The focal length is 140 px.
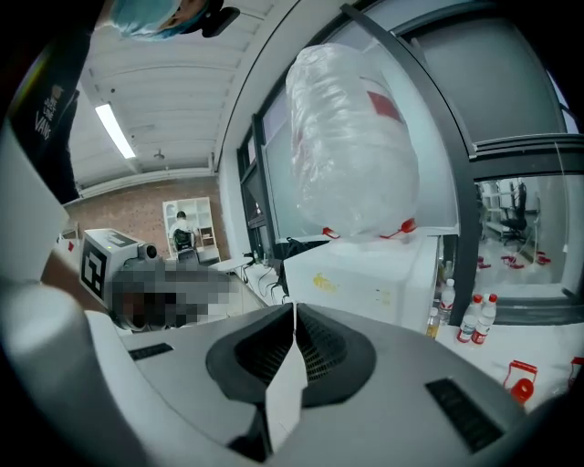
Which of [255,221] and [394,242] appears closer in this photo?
[394,242]

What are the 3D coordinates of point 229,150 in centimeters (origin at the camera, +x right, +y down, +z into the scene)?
(-139.1, -182.8, 253.8)

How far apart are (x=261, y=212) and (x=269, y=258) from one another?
2.384ft

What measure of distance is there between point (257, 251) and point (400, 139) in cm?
258.1

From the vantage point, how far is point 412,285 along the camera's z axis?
127 millimetres

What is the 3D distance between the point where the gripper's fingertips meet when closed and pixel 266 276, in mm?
1696

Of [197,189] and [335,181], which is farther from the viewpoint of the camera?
[197,189]

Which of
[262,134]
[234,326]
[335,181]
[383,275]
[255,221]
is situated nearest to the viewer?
[234,326]

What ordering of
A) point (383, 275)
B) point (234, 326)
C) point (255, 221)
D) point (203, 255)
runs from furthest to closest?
1. point (203, 255)
2. point (255, 221)
3. point (383, 275)
4. point (234, 326)

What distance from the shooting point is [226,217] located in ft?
9.502

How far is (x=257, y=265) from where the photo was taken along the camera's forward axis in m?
2.239

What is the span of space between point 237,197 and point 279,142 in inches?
59.95

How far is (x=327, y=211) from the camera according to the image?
239 mm

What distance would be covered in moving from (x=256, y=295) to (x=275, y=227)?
3.283 ft

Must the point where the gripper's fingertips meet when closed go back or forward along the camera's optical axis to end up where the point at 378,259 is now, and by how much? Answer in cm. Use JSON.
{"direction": "forward", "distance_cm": 9.8}

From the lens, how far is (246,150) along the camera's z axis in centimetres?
250.5

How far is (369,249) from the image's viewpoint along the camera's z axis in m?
0.248

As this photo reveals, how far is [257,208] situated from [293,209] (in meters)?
0.996

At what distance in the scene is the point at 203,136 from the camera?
7.141 ft

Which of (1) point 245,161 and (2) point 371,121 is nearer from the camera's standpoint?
(2) point 371,121

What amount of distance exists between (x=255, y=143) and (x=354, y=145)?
2.048 m

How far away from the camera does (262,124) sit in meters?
1.754

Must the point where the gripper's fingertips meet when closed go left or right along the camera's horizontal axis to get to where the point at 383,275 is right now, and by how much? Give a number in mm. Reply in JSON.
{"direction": "right", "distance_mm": 127}

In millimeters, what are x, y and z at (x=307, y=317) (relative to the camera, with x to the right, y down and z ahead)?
(10, 57, 87)

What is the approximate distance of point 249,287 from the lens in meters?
2.137

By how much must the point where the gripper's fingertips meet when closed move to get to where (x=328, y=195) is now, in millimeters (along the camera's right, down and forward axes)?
(65, -120, 115)

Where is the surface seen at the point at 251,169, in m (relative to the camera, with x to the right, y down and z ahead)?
(-0.687, -1.072, 2.043)
